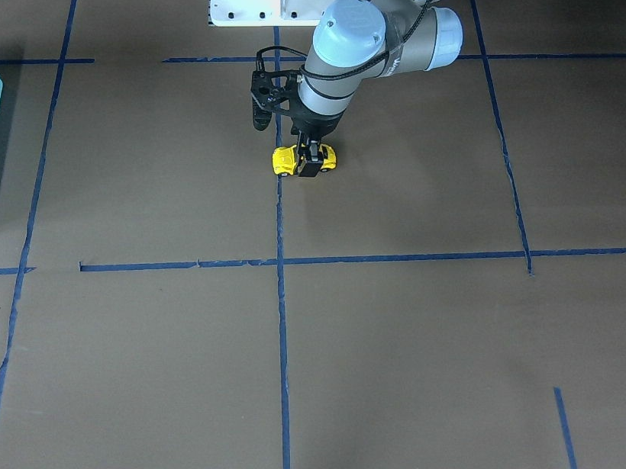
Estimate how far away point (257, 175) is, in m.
0.890
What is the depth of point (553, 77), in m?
1.009
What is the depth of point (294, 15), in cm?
102.2
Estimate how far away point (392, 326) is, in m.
0.800
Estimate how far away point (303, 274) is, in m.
0.823
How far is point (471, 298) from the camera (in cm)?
81.8
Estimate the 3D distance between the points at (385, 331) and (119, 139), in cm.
55.1
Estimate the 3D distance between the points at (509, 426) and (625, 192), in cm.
46.0
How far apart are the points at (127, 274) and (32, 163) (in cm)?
26.3
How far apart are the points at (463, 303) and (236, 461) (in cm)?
40.2
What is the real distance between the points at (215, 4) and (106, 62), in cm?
23.5
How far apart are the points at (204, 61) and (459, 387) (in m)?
0.711
